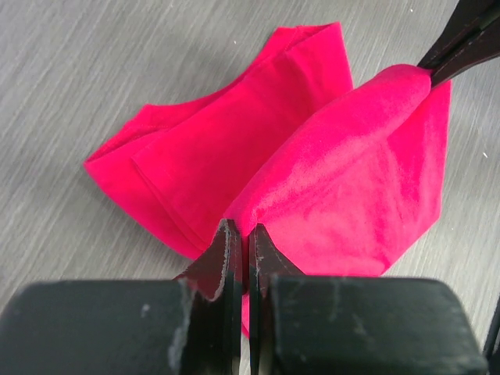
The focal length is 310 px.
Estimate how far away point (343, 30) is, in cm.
33.5
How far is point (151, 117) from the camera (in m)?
0.265
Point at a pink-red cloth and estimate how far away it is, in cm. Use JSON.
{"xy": [333, 164], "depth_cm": 16.3}
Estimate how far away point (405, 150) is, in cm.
23.2
